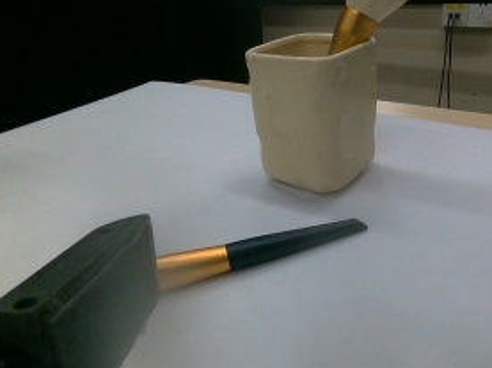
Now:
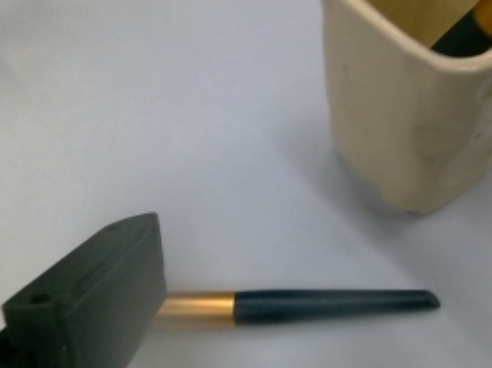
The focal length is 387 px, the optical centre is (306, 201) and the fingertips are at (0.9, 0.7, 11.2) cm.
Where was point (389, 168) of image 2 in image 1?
[307, 155]
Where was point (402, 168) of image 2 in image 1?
[314, 146]
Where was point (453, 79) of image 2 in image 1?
[323, 64]
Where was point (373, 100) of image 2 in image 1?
[287, 106]
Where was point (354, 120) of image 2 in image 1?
[278, 133]
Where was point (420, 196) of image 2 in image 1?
[331, 172]
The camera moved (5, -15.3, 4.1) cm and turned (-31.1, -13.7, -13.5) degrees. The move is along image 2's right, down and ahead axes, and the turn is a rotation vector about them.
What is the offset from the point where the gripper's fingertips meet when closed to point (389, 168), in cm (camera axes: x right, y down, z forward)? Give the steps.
In image 1: (307, 155)
Lens distortion: small
With the camera's turn undone = (307, 155) rotated by (31.1, 13.7, 13.5) degrees = (461, -91)
Parallax in y = -91 − 168 = -259 px
Pixels from centre = -91 − 201 = -292 px
Depth = (focal length × move down − pixels from centre × move ahead) / parallax = (387 × (-15.3) − (-292) × 4.1) / (-259) = (-5921.1 − (-1197.2)) / (-259) = -4723.9 / (-259) = 18.2 cm
Right of the camera = (x − centre x) × depth / focal length = (389 − 306) × 18.2 / 387 = 3.9 cm
Down from the camera = (y − centre y) × depth / focal length = (168 − 201) × 18.2 / 387 = -1.6 cm
Offset = (right, down, depth) − fingertips = (3.9, -1.6, 18.2) − (0.9, 0.7, 11.2) = (3.0, -2.3, 7.0) cm
Between the fingers? no
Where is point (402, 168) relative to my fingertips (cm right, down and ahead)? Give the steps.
In image 1: (314, 146)
Lens distortion: small
With the camera's turn undone = (314, 146) rotated by (31.1, 13.7, 13.5) degrees = (475, -104)
Parallax in y = -104 − 168 = -272 px
Pixels from centre = -104 − 201 = -305 px
Depth = (focal length × move down − pixels from centre × move ahead) / parallax = (387 × (-15.3) − (-305) × 4.1) / (-272) = (-5921.1 − (-1250.5)) / (-272) = -4670.6 / (-272) = 17.2 cm
Right of the camera = (x − centre x) × depth / focal length = (402 − 306) × 17.2 / 387 = 4.3 cm
Down from the camera = (y − centre y) × depth / focal length = (168 − 201) × 17.2 / 387 = -1.5 cm
Offset = (right, down, depth) − fingertips = (4.3, -1.5, 17.2) − (0.9, 0.7, 11.2) = (3.4, -2.2, 6.0) cm
Between the fingers? no
